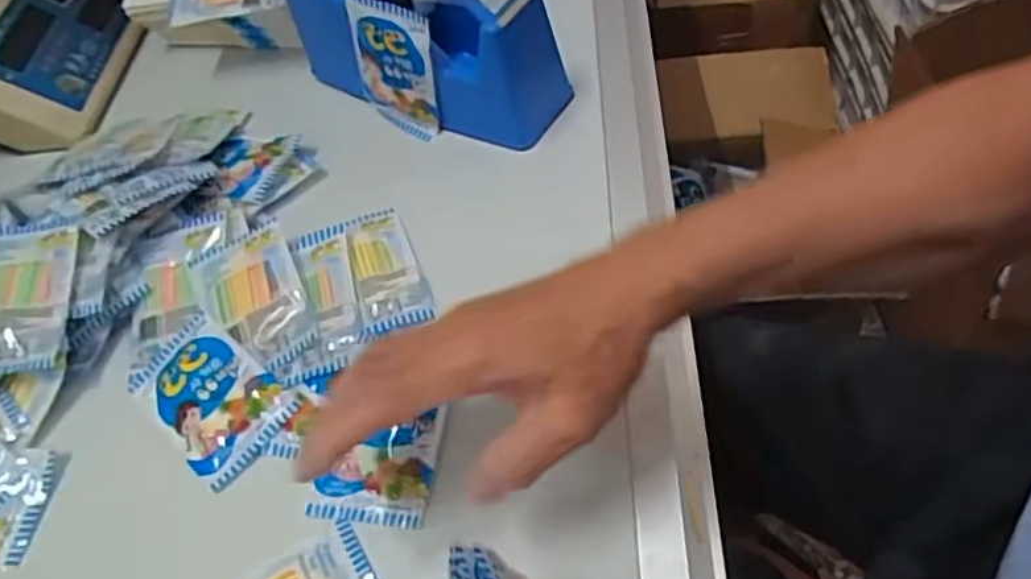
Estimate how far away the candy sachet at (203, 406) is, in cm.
44.7
